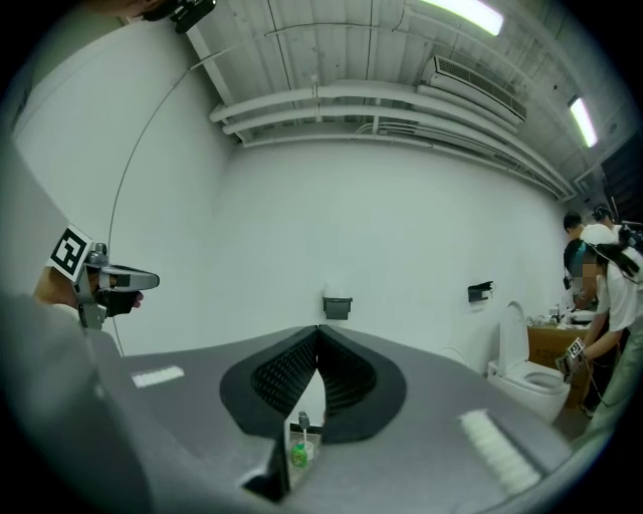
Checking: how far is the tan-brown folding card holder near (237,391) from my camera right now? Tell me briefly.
I don't see any tan-brown folding card holder in this image.

